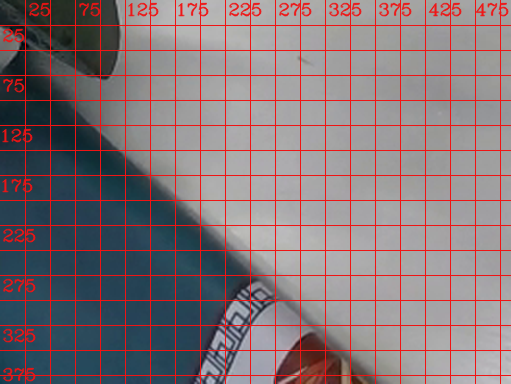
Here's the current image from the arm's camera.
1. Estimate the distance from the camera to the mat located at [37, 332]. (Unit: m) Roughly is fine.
0.35 m
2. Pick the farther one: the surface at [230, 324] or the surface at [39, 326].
the surface at [39, 326]
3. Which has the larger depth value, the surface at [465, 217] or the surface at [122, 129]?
the surface at [122, 129]
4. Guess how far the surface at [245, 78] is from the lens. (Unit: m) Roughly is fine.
0.33 m
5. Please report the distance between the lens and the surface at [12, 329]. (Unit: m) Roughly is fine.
0.35 m
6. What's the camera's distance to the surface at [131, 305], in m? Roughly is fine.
0.33 m
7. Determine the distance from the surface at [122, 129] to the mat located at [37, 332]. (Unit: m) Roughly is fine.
0.10 m
